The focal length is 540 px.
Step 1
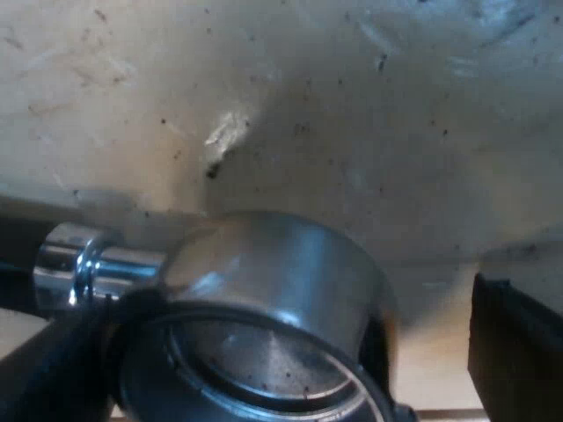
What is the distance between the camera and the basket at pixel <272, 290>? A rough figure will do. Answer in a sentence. I'd estimate 9 cm.
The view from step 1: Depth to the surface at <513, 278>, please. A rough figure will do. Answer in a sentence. I'd say 12 cm.
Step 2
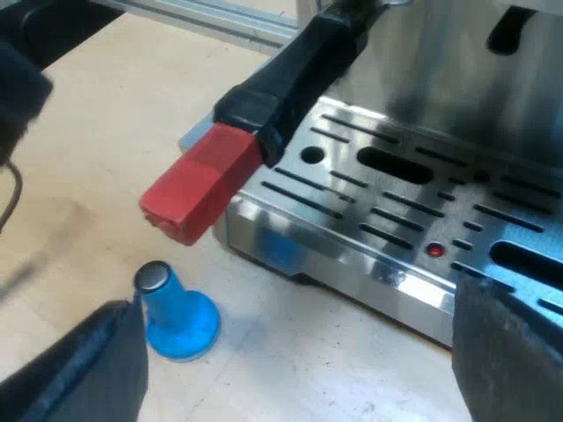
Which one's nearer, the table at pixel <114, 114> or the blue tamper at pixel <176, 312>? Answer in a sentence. The closer one is the blue tamper.
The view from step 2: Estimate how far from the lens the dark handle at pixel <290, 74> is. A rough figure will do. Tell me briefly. About 23 cm from the camera.
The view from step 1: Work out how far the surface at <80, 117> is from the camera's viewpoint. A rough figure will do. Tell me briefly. Somewhere near 13 cm.
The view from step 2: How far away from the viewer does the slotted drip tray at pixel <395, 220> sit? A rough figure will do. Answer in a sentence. That's 34 cm.
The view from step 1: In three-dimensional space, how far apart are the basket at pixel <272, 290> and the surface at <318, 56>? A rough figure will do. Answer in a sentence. It's about 5 cm.
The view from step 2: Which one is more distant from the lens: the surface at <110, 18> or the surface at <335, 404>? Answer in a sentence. That's the surface at <110, 18>.
